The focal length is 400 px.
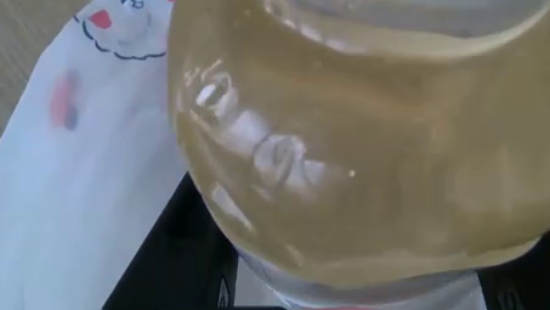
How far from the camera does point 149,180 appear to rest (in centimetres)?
18.3

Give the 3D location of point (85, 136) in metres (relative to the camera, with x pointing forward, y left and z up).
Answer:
(0.173, 0.079, 0.008)

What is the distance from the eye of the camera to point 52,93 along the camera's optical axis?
16.8 cm

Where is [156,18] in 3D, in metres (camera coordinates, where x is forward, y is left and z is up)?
(0.196, 0.058, 0.067)

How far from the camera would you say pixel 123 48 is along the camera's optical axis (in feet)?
0.62

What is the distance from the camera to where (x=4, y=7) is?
29.5 centimetres

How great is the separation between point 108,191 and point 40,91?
4.8 cm

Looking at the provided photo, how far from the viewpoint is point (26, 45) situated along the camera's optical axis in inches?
10.92

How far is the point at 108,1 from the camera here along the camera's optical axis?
0.19 metres

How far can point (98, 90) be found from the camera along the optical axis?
17.9 cm

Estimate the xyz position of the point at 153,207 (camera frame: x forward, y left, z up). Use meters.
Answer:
(0.179, 0.052, -0.022)

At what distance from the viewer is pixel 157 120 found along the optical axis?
196 millimetres

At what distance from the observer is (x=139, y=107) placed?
190 mm
